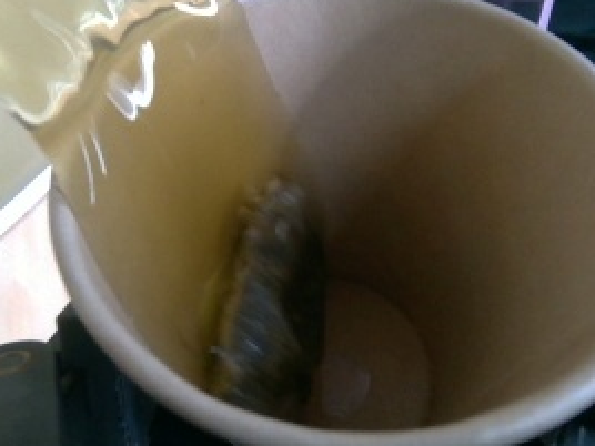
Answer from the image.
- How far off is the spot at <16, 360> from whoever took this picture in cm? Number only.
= 6.4
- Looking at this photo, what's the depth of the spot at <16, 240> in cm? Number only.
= 28.5
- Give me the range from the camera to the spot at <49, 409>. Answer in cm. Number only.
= 5.6
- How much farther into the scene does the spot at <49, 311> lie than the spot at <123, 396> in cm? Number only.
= 25.0
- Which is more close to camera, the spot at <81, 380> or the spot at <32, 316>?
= spot at <81, 380>
